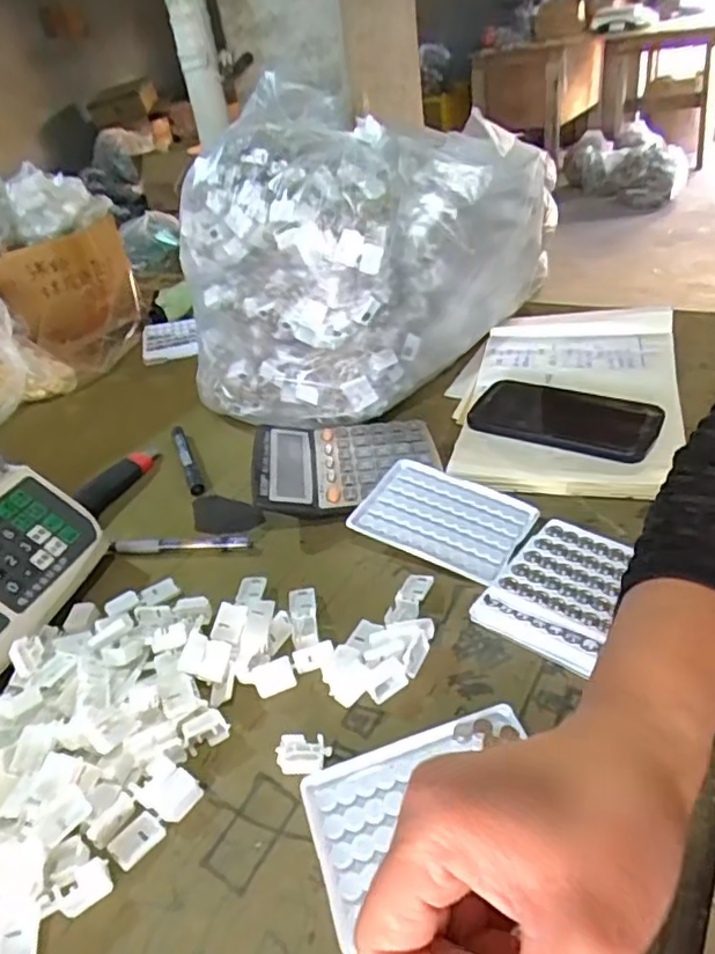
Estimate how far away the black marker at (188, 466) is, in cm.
69.1
